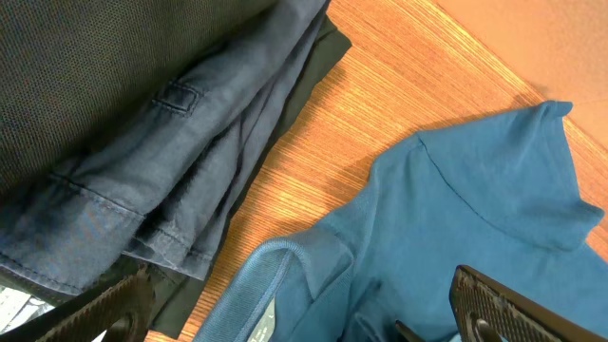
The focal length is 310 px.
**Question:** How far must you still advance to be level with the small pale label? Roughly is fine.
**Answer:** 86 millimeters

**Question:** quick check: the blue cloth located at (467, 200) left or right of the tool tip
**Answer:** right

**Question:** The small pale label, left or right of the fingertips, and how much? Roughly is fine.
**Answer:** left 30 millimeters

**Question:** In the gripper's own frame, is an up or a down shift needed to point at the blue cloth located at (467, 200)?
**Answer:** down

